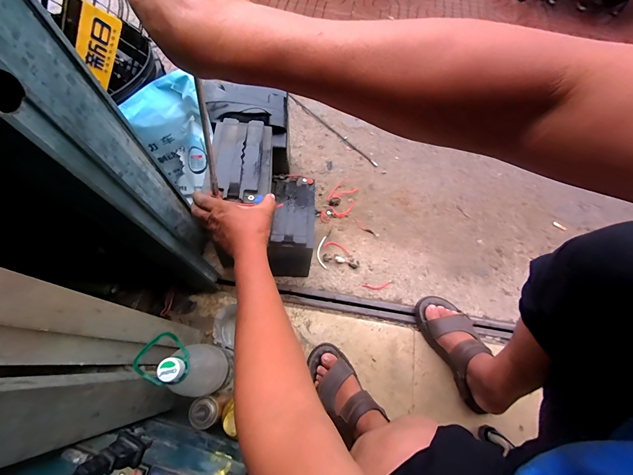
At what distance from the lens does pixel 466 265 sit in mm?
880

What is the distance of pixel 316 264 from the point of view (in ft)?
2.764

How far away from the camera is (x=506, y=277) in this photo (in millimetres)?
879

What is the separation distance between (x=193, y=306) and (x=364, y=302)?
1.479ft

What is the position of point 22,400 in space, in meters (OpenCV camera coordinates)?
(-0.251, 0.139, 0.252)

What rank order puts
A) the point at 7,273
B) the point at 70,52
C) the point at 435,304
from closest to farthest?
the point at 7,273 < the point at 70,52 < the point at 435,304

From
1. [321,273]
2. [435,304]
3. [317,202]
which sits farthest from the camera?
[317,202]

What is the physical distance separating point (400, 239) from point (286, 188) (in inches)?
15.59

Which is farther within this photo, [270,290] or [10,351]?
[270,290]

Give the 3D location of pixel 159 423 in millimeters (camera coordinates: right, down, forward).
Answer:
(-263, 310, 492)

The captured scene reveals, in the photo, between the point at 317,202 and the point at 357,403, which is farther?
the point at 317,202

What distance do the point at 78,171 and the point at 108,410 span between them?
293 mm

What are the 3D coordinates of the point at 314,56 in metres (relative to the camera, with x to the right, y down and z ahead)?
(-0.001, -0.138, 0.225)

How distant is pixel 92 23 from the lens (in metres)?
0.508

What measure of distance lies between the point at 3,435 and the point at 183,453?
20.1 cm

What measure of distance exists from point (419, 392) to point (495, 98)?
69.5 centimetres

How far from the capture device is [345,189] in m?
1.016

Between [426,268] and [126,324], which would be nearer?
[126,324]

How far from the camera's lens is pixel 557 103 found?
7.60 inches

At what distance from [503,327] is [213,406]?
0.733 metres

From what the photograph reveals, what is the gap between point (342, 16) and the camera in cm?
164.4

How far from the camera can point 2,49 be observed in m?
0.300

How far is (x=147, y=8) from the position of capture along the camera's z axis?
0.789 feet
